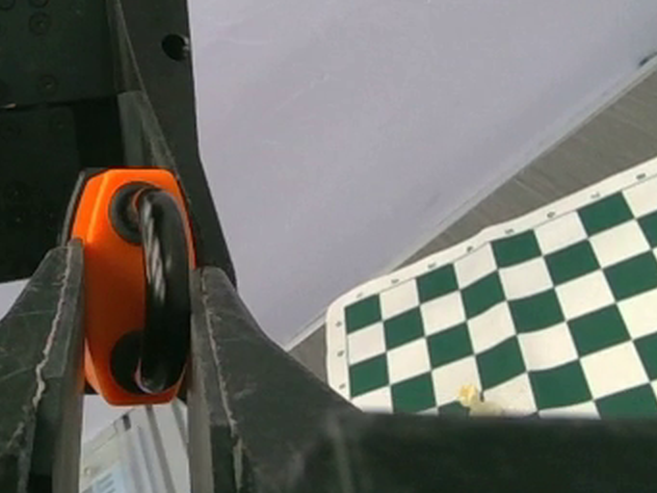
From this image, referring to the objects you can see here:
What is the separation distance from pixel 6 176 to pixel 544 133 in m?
0.738

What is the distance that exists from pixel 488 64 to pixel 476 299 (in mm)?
248

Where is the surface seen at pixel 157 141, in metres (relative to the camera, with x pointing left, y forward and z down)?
(0.044, 0.211, -0.027)

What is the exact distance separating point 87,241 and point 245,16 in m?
0.631

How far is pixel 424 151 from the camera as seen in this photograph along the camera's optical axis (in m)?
0.864

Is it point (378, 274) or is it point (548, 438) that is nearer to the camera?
point (548, 438)

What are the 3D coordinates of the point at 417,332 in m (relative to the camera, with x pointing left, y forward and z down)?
(-0.071, 0.749, 0.072)

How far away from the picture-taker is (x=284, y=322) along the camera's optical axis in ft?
2.949

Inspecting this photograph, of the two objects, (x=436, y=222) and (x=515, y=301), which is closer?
(x=515, y=301)

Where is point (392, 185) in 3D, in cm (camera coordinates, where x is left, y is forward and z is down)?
(-6.0, 86.9, -6.3)

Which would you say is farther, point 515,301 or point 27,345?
point 515,301

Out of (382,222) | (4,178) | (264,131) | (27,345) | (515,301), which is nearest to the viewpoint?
(27,345)

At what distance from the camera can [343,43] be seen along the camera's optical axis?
2.565 ft

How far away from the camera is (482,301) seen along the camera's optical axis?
2.416 feet

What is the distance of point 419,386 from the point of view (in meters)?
0.708

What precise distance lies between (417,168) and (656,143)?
215mm

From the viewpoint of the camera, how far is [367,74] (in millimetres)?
804

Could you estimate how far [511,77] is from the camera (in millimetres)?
863

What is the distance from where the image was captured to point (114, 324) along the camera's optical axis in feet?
0.451

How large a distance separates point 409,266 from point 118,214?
0.680m

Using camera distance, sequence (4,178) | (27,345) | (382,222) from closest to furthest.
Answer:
1. (27,345)
2. (4,178)
3. (382,222)

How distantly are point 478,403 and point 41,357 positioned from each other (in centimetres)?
59.8

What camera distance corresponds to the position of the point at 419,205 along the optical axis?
892mm
